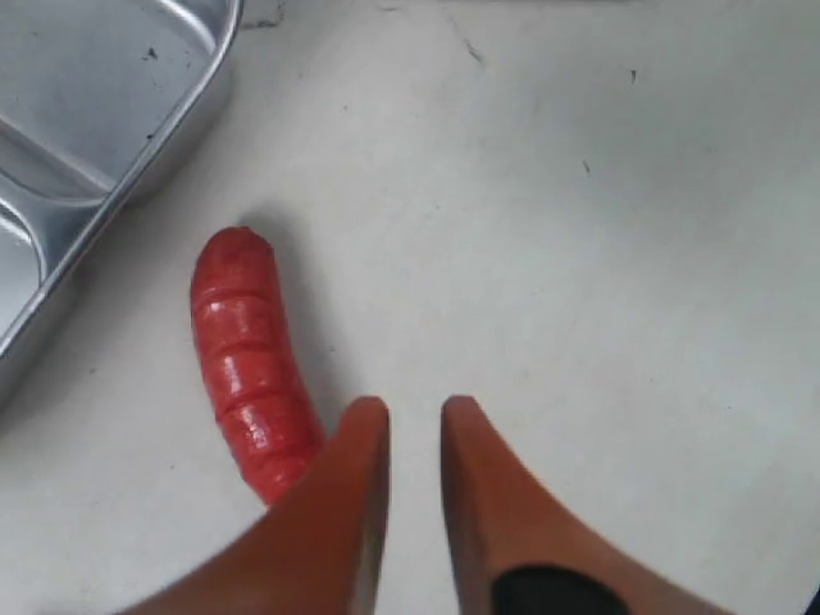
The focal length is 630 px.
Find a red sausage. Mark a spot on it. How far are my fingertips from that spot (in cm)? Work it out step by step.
Where the fingertips would meet: pixel (417, 446), depth ≈ 12.0 cm
Red sausage: pixel (244, 346), depth ≈ 18.5 cm
Forward = object depth - fingertip depth = 18.5 - 12.0 = 6.5 cm
Right of the fingertips ≈ -5.0 cm
Down from the fingertips ≈ -1.2 cm
Distance = sqrt(forward^2 + right^2 + down^2) = sqrt(6.5^2 + (-5.0)^2 + (-1.2)^2) = 8.3 cm
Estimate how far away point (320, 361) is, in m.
0.213
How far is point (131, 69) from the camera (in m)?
0.209
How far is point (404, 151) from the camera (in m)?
0.220
